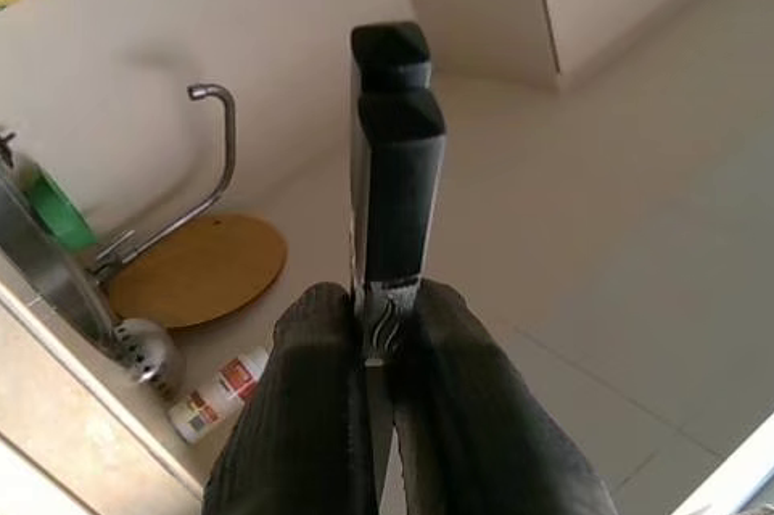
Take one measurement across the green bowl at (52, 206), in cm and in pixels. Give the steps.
Real size ≈ 11.3 cm
Opposite edges: (34, 182), (82, 246)
Apparent size = √((82 - 34)² + (246 - 182)²) = 80 px
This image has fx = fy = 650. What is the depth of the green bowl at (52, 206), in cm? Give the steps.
Distance from the camera = focal length · real size / apparent size = 650 · 11.3 / 80 = 91.8 cm
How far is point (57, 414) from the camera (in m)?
0.501
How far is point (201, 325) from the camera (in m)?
0.909
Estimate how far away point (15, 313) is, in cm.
45.8
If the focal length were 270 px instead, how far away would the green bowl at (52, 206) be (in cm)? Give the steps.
Distance from the camera = focal length · real size / apparent size = 270 · 11.3 / 80 = 38.1 cm
